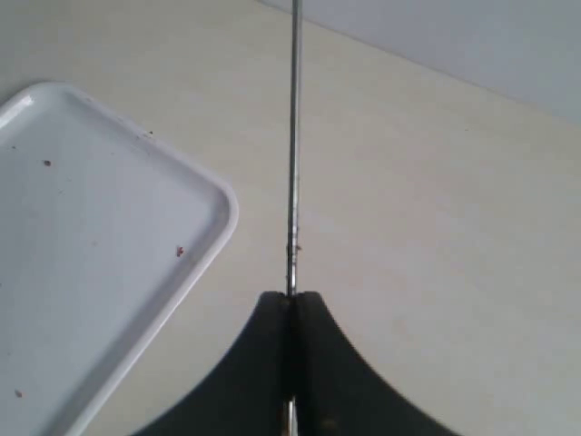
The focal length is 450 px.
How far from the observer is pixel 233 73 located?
356mm

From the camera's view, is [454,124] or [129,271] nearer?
[129,271]

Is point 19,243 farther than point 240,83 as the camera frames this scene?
No

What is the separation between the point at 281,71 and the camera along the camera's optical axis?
0.358 meters

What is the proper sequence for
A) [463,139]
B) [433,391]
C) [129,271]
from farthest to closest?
[463,139], [129,271], [433,391]

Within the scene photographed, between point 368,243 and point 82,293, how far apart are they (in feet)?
0.603

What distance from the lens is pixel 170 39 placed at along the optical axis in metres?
0.368

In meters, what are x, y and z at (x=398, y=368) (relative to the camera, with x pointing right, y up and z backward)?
(0.065, -0.099, -0.267)

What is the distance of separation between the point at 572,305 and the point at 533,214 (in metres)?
0.063

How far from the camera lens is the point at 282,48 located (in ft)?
1.209

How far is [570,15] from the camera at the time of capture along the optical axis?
26.6cm

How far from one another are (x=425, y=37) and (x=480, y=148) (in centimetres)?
9.3

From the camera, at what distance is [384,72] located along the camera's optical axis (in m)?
0.361

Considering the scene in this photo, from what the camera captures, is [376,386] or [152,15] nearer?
[376,386]

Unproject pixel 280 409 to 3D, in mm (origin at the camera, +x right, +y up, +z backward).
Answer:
(-1, -31, -68)

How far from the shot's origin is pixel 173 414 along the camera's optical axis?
65mm

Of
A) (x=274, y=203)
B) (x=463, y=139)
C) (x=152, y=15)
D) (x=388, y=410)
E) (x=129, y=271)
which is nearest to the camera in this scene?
(x=388, y=410)

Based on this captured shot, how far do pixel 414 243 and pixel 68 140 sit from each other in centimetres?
25.4

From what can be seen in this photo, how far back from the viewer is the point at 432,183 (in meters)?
0.320

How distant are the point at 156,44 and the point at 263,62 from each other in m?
0.088

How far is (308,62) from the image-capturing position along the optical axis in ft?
1.192

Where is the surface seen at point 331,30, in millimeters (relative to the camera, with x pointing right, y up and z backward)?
(36, 144, -378)

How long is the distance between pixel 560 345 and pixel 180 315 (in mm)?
233
